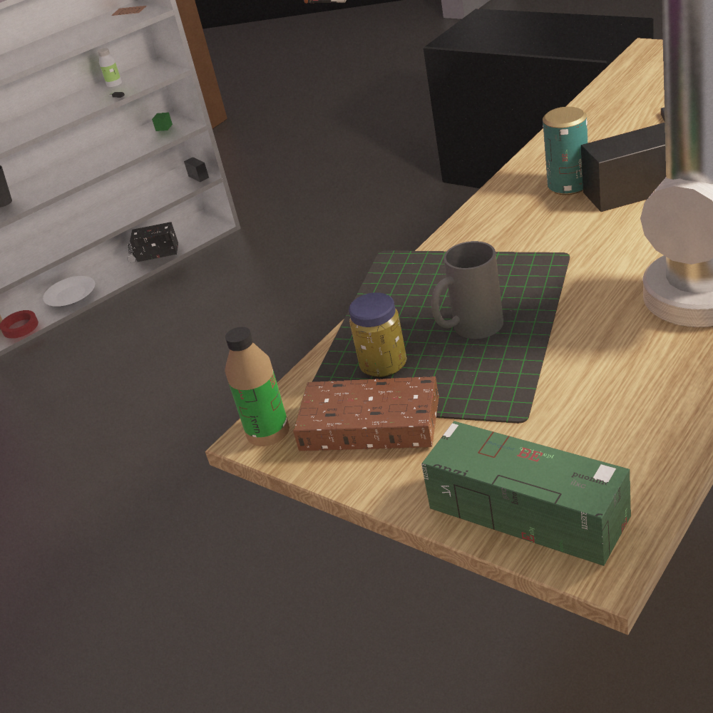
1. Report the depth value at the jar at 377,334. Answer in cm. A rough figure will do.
126
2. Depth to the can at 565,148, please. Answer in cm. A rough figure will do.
154
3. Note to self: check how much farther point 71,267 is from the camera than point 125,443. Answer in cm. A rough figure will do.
65
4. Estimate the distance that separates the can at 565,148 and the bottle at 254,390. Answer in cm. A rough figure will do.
66
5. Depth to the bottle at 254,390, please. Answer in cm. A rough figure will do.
119
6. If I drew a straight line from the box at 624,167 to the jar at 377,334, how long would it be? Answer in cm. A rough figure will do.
51
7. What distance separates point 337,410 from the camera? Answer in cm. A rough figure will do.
122
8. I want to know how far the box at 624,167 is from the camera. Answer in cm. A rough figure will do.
150
